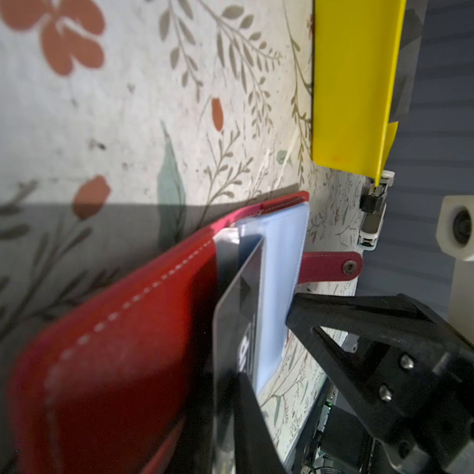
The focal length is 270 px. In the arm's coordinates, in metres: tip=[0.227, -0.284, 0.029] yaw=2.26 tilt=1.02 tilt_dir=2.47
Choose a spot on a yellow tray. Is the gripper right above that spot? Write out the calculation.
Yellow tray: pixel (359, 27)
Where the gripper would land: (194, 372)
Error right in the picture ≈ 0.090 m
Error up in the picture ≈ 0.127 m
Picture right, in the arm's axes = (cos(yaw), sin(yaw)) = (cos(2.26), sin(2.26)) = (-0.636, 0.772)
Picture up, in the arm's axes = (-sin(yaw), cos(yaw)) = (-0.772, -0.636)
Move = error right × picture right + error up × picture up = 0.090 × (-0.636, 0.772) + 0.127 × (-0.772, -0.636) = (-0.155, -0.011) m
New position = tip + move = (0.227, -0.284) + (-0.155, -0.011) = (0.072, -0.295) m
Distance to move = √((-0.155)² + (-0.011)²) = 0.155 m
Lined up (within 0.02 m)? 0.155 ≥ 0.02, so no
